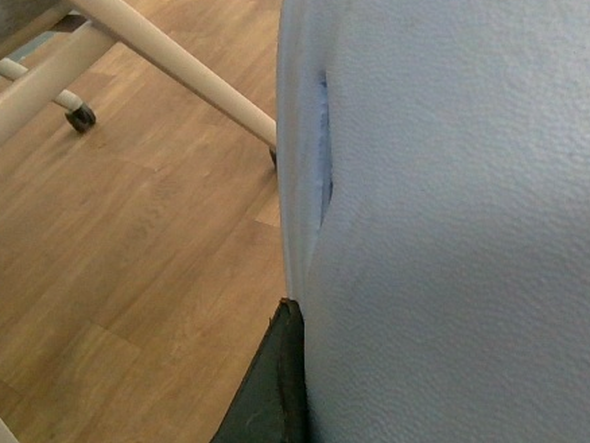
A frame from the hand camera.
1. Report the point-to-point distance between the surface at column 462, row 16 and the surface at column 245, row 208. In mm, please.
814 mm.
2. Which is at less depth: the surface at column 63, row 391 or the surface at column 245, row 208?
The surface at column 63, row 391.
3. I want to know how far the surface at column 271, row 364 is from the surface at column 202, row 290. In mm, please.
723 mm.
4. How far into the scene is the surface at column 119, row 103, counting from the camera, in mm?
1262 mm.
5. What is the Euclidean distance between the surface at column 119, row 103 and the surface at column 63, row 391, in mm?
759 mm.
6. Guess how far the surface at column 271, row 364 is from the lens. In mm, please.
70 mm.
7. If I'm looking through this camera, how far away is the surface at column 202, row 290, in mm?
777 mm.
